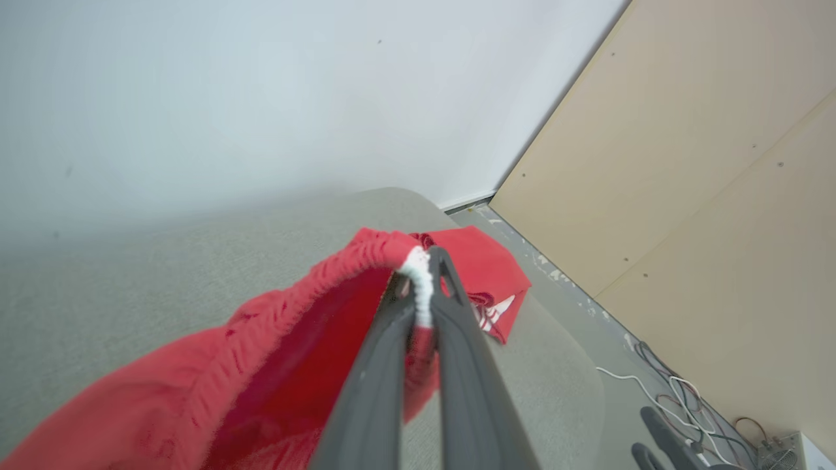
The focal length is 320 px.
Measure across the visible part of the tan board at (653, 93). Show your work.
Real span ≈ 57.8 cm
Edges: (605, 42), (733, 179)
Span in pixels = √((733 − 605)² + (179 − 42)²) = 187 px
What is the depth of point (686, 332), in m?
1.06
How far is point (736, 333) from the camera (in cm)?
97.2
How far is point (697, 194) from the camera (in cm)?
95.2
